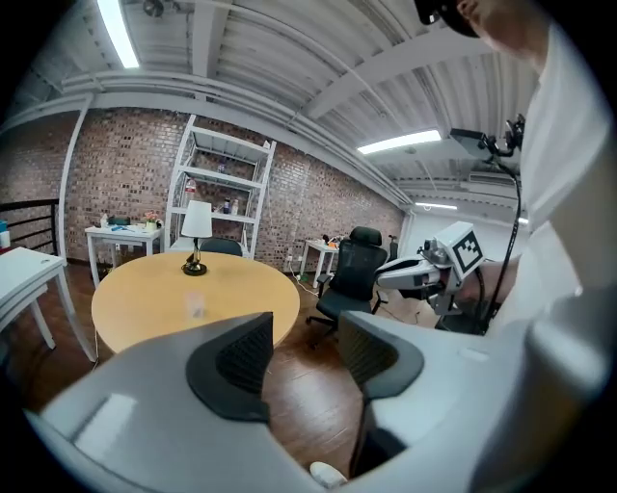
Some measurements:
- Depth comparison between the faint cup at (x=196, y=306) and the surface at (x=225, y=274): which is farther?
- The surface at (x=225, y=274), I'd say.
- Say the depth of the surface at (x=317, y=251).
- Close to 331cm.
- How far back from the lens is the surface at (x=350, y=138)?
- The surface at (x=350, y=138) sits about 269cm away.
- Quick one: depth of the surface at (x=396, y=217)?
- It's about 544cm away.
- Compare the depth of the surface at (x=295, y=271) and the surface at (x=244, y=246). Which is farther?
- The surface at (x=295, y=271) is more distant.
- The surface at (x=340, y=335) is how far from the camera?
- Somewhere near 10cm.
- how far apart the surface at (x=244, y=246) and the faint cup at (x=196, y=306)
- They're about 177cm apart.
